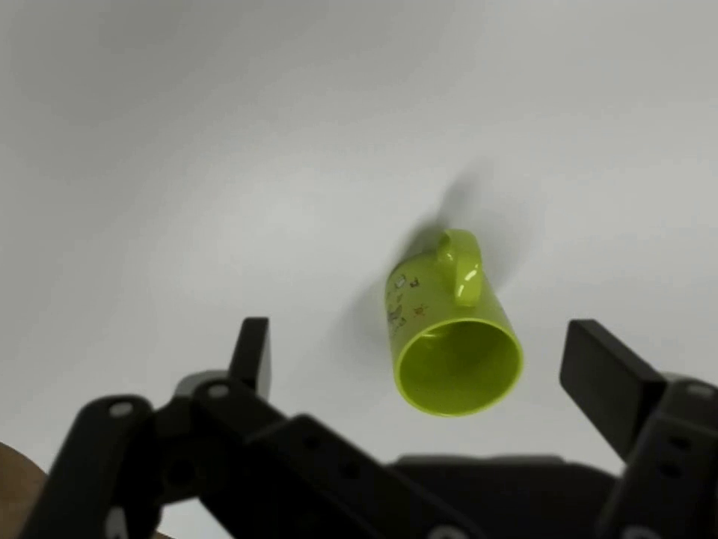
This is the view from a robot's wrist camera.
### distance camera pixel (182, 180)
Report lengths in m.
0.392 metres or so.

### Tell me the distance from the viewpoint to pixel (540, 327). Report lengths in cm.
Pixel (540, 327) sits about 47.5 centimetres away.

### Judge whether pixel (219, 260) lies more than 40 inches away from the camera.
no

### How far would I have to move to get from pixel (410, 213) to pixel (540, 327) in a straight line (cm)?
Estimated: 15.8 centimetres.

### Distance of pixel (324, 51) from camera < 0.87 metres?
yes

